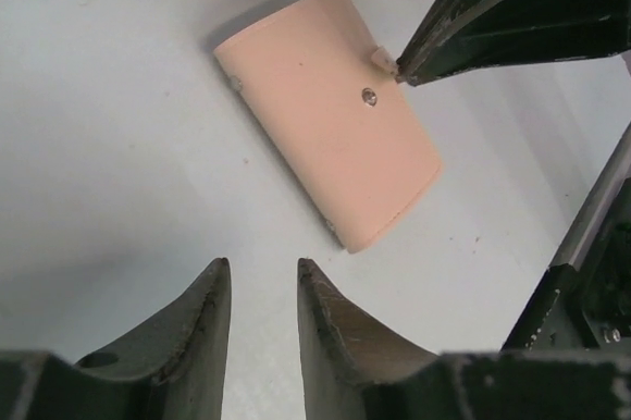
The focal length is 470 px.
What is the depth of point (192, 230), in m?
0.173
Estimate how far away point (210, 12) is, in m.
0.201
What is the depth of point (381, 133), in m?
0.213
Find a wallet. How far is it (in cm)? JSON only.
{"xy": [324, 98], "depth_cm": 19.8}
